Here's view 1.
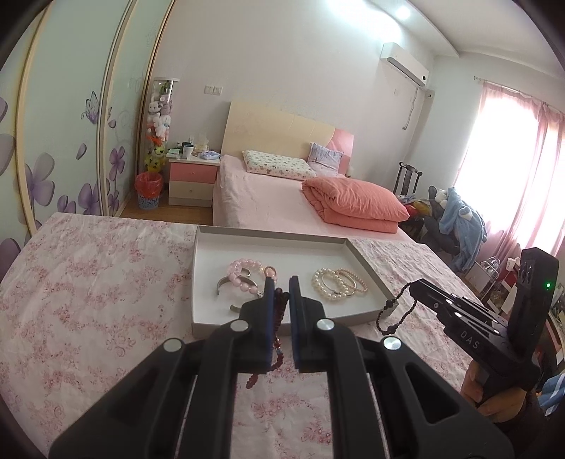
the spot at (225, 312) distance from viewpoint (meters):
0.27
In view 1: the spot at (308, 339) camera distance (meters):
0.07
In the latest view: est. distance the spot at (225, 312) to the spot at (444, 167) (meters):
3.13
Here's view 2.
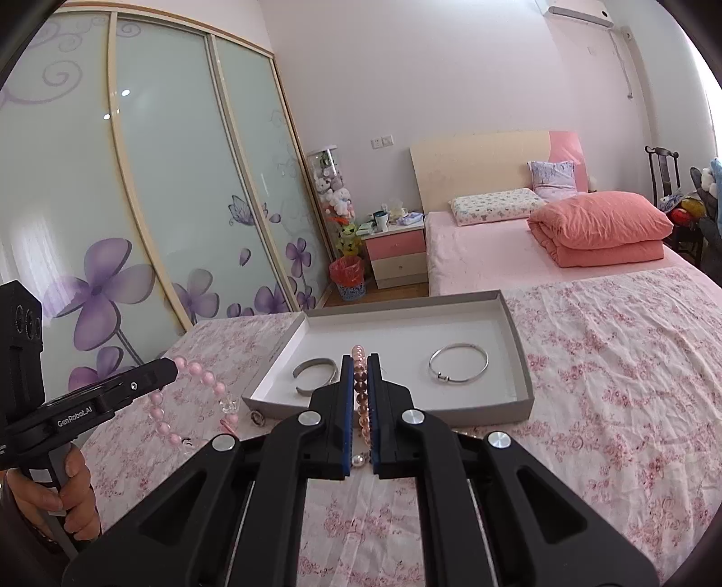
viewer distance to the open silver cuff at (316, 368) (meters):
0.38
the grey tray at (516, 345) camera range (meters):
0.28
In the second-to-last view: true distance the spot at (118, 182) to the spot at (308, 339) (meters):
1.94
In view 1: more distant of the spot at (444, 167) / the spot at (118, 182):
spot at (444, 167)
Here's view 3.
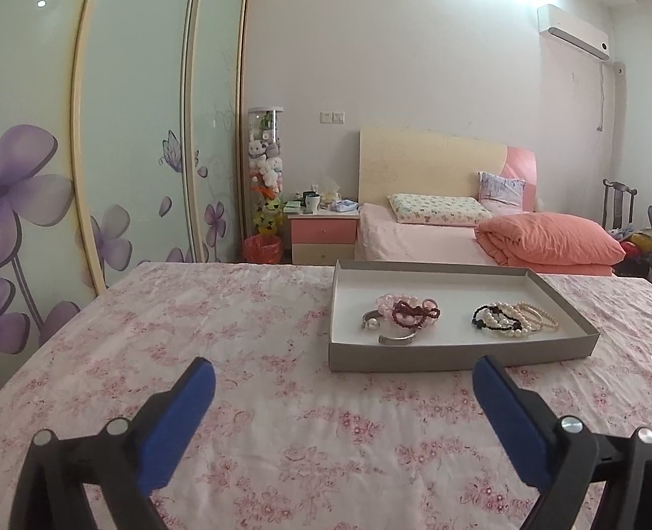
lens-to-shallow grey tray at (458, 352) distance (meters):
0.27
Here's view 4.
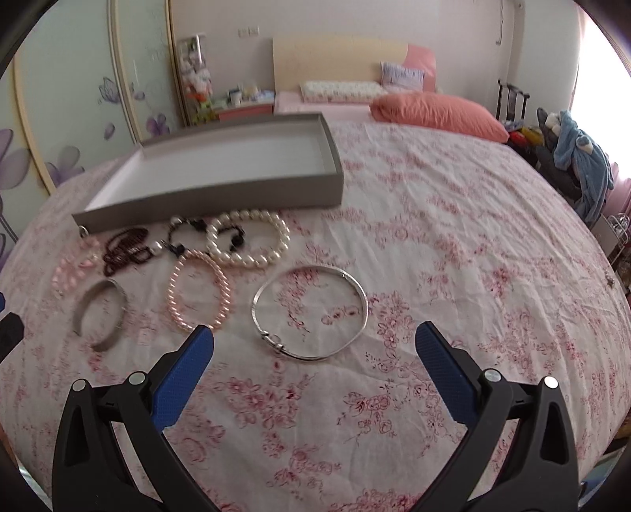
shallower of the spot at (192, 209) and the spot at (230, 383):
spot at (230, 383)
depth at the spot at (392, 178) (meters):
0.26
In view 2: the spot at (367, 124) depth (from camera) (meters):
1.94
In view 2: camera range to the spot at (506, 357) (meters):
0.29
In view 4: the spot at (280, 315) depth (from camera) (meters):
0.15
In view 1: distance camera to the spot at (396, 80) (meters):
2.10
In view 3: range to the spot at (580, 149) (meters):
2.05
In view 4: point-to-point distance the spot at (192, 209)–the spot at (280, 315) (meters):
0.13
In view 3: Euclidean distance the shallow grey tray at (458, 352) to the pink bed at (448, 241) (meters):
1.45
